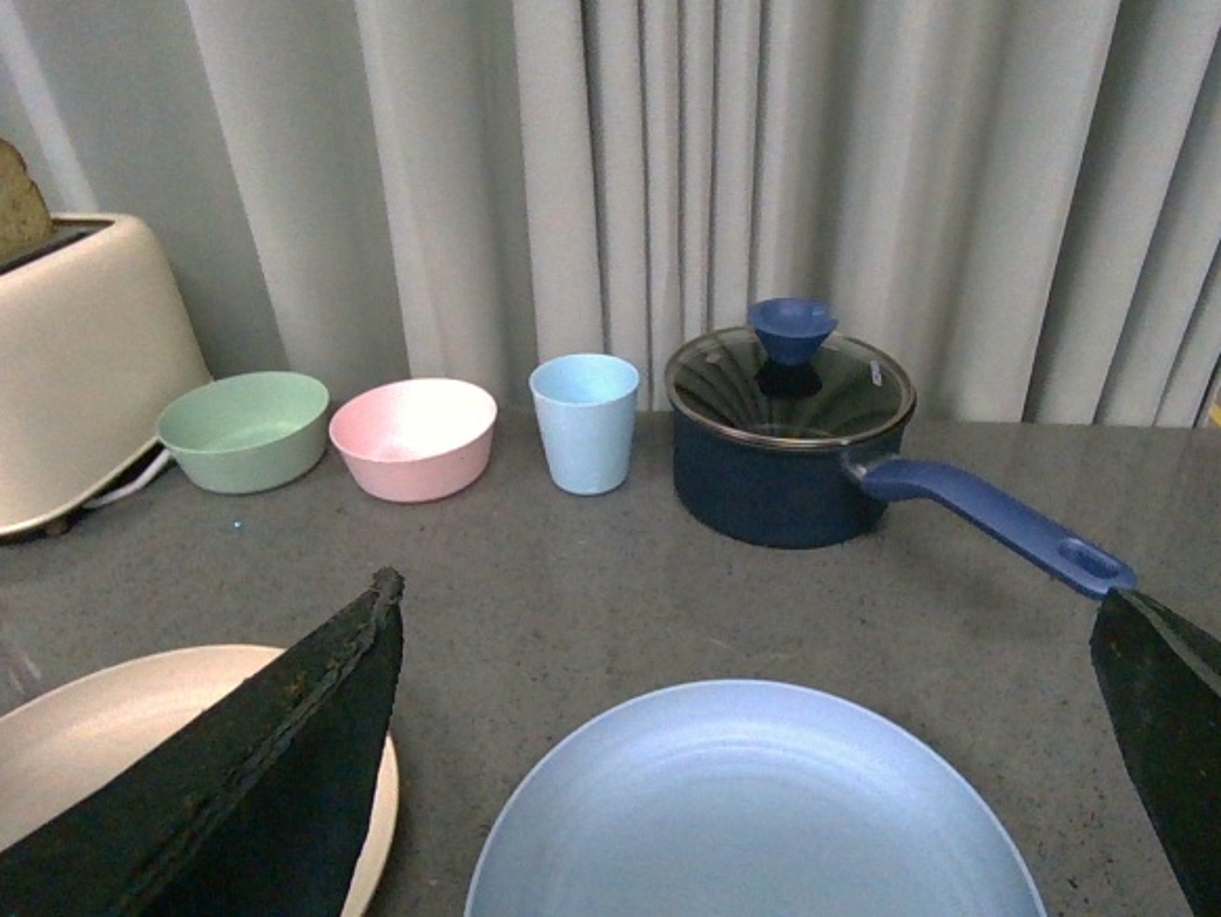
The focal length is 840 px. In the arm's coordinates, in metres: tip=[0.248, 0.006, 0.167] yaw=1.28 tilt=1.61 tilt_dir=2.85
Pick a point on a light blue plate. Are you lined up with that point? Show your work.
Light blue plate: pixel (756, 815)
Where the gripper would land if it went straight down: below the image
Offset right in the image ≈ 0.022 m
Offset up in the image ≈ 0.171 m
Image right, in the arm's axes = (cos(yaw), sin(yaw)) = (cos(1.28), sin(1.28)) = (0.287, 0.958)
Image up, in the arm's axes = (-sin(yaw), cos(yaw)) = (-0.958, 0.287)
Move = offset right * image right + offset up * image up = 0.022 * (0.287, 0.958) + 0.171 * (-0.958, 0.287) = (-0.158, 0.070) m
New position = tip + move = (0.248, 0.006) + (-0.158, 0.070) = (0.090, 0.076) m
Distance to move = sqrt((-0.158)^2 + 0.070^2) = 0.173 m
Lined up (within 0.02 m)? 0.173 >= 0.02, so no
